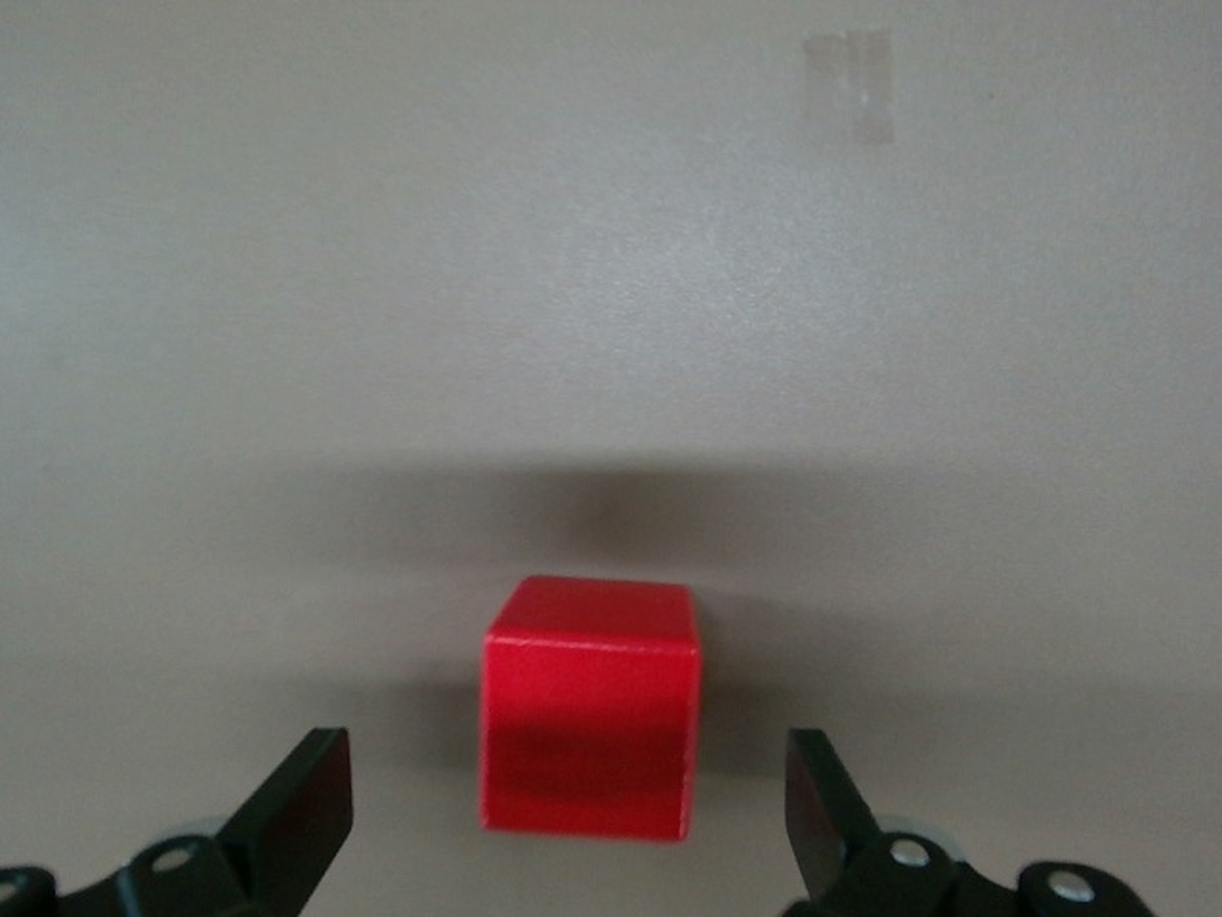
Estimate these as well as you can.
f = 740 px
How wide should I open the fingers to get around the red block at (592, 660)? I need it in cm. 4.9cm
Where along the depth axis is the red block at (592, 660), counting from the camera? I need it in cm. 16.6cm
